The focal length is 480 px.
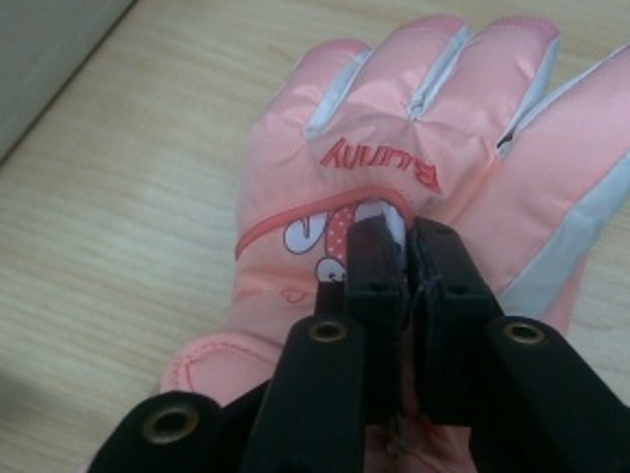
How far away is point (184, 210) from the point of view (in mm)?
214

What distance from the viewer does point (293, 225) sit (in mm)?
133

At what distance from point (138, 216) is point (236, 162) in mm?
49

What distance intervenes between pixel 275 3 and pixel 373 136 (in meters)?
0.18

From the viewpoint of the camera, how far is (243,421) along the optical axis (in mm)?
64

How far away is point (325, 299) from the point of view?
91 millimetres

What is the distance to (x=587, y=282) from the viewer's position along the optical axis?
185 millimetres

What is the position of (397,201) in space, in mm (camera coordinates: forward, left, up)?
(120, -21, 9)

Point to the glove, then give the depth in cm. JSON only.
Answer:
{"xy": [454, 116], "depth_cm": 13.0}

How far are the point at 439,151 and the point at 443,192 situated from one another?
11 mm

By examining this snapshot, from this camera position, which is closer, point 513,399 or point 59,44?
point 513,399

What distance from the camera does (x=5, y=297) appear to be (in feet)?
0.66

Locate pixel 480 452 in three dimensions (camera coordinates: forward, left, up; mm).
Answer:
(72, -26, -34)

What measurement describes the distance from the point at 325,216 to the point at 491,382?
0.07m

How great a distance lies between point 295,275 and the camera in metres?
0.13

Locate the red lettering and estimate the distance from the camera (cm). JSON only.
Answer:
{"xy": [382, 164], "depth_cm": 12.4}

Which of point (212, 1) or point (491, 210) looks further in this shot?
point (212, 1)

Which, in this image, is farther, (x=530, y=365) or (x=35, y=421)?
(x=35, y=421)

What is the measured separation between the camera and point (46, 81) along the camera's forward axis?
0.24 metres
